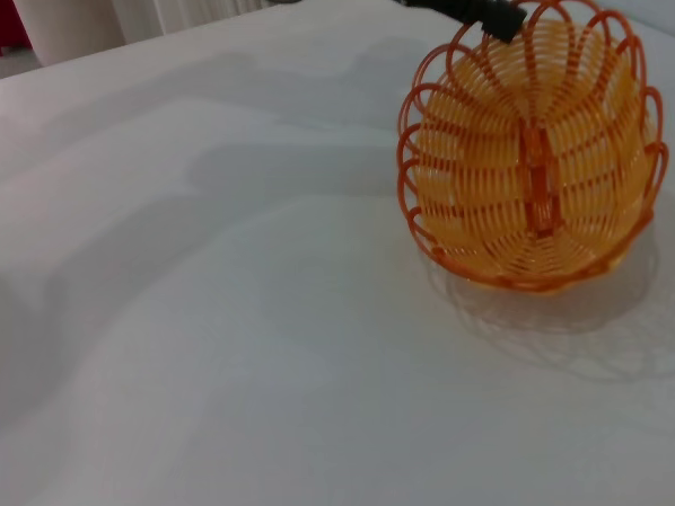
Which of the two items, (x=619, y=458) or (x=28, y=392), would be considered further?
(x=28, y=392)

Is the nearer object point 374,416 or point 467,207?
point 374,416

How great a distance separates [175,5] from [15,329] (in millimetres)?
1206

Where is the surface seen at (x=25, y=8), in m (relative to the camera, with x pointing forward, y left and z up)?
(1.687, 0.758, 0.595)

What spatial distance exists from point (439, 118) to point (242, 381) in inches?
6.96

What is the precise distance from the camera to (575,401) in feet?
0.922

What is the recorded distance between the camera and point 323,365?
0.316 metres

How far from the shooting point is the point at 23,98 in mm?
619

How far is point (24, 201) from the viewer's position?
473 mm

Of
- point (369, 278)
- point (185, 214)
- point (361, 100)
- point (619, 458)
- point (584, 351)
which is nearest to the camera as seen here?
point (619, 458)

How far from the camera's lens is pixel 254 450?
0.284m

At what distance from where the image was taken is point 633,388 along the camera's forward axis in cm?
28.3

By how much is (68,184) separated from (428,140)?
10.32 inches

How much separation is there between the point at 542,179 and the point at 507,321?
0.279 ft

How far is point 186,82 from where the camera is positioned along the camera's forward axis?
0.598 meters

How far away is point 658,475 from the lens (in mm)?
251

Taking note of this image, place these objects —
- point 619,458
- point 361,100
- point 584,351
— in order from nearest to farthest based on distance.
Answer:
1. point 619,458
2. point 584,351
3. point 361,100

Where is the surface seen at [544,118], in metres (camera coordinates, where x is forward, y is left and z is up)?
(0.368, -0.111, 0.072)

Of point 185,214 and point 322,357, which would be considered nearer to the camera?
point 322,357

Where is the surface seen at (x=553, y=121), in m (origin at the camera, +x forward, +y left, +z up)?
(0.366, -0.115, 0.071)

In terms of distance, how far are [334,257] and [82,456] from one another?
16.0 centimetres

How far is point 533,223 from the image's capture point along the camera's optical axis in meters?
0.352

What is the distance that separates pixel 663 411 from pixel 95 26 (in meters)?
1.704
